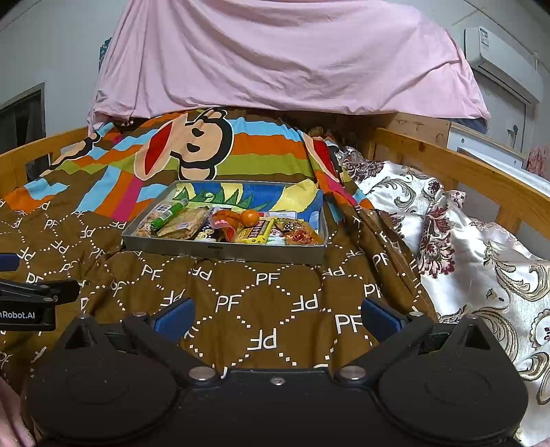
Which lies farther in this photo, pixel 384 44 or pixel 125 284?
pixel 384 44

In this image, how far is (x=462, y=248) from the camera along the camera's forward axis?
0.949ft

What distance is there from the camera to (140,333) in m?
0.071

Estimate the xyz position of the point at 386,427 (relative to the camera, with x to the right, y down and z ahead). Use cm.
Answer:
(2.1, 3.8, 3.7)

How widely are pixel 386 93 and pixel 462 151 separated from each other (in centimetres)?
38.3

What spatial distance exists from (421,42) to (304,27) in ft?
1.393

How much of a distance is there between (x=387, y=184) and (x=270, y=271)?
35.1 centimetres

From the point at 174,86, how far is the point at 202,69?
0.133 meters

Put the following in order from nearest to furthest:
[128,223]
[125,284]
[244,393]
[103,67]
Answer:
[244,393] < [125,284] < [128,223] < [103,67]

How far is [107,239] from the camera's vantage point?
0.396 meters

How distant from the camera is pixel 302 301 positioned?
12.36 inches

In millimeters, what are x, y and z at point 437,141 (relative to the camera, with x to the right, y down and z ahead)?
(405, -243, 533)

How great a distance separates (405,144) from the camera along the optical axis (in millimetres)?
634

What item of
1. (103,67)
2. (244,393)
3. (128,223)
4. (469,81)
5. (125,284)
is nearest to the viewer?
(244,393)

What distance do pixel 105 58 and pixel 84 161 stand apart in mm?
581

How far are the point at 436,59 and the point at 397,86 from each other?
22.1cm

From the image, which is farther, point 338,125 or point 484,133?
point 338,125

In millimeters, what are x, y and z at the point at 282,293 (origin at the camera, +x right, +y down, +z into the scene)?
(5, 74, 328)

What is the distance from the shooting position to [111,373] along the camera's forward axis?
0.047 meters

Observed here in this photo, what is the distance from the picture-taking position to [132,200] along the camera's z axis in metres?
0.528

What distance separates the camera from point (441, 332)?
0.075 metres

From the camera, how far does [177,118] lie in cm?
73.6

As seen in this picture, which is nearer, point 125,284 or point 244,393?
point 244,393
